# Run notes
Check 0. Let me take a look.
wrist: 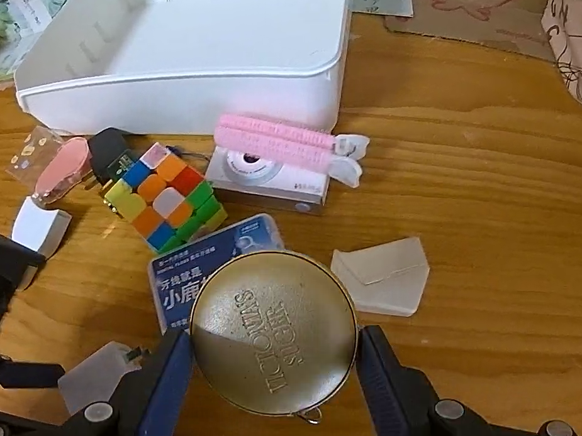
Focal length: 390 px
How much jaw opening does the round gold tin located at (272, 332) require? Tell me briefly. I'd estimate 5.1 centimeters.
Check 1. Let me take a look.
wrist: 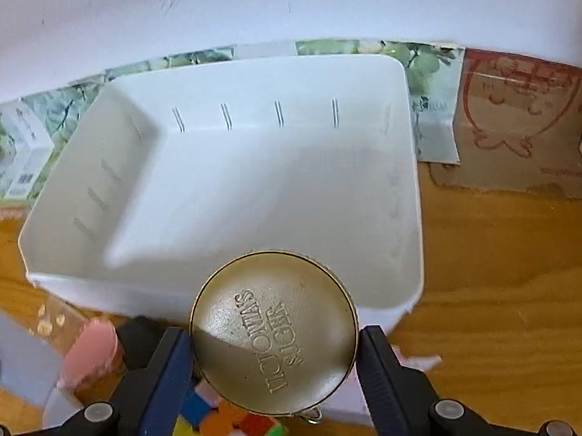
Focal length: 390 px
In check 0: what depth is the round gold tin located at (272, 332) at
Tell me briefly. It's 11.3 centimeters away.
